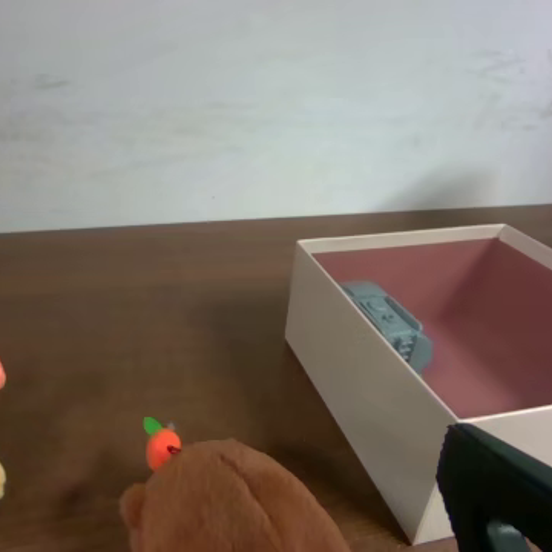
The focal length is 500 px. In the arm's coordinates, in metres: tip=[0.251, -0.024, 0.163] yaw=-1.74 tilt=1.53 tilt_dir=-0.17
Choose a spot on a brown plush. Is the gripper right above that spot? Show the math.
Brown plush: pixel (223, 500)
Going straight down, the gripper lands: below the image
Offset right in the image ≈ 0.008 m
Offset up in the image ≈ 0.057 m
Image right, in the arm's axes = (cos(yaw), sin(yaw)) = (cos(-1.74), sin(-1.74)) = (-0.168, -0.986)
Image up, in the arm's axes = (-sin(yaw), cos(yaw)) = (0.986, -0.168)
Move = offset right × image right + offset up × image up = 0.008 × (-0.168, -0.986) + 0.057 × (0.986, -0.168) = (0.055, -0.017) m
Goal = tip + move = (0.251, -0.024) + (0.055, -0.017) = (0.306, -0.041) m
Distance to move = √(0.055² + (-0.017)²) = 0.058 m
Lined up (within 0.02 m)? 0.058 ≥ 0.02, so no
